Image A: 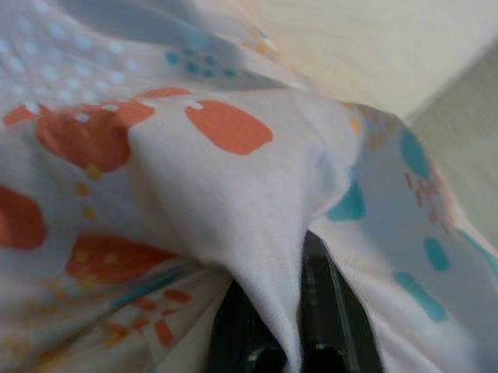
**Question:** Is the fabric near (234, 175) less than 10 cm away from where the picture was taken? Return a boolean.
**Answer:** True

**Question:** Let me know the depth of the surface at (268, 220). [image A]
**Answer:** 7.2 cm.

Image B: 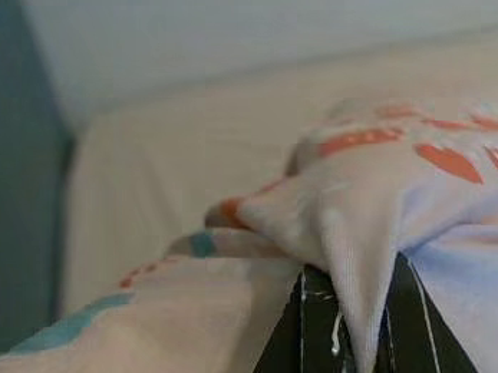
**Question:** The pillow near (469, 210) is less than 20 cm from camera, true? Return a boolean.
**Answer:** True

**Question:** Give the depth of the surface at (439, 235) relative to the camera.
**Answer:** 10.4 cm.

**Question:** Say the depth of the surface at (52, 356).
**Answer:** 12.1 cm.

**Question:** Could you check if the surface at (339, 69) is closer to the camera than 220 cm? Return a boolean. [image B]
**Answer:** True

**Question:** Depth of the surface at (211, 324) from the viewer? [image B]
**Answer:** 10.2 cm.

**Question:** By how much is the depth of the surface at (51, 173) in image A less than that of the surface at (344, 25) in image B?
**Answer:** 79.0 cm.

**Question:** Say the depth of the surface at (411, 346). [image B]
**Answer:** 8.7 cm.

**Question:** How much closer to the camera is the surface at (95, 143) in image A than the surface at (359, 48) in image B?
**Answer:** 83.0 cm.

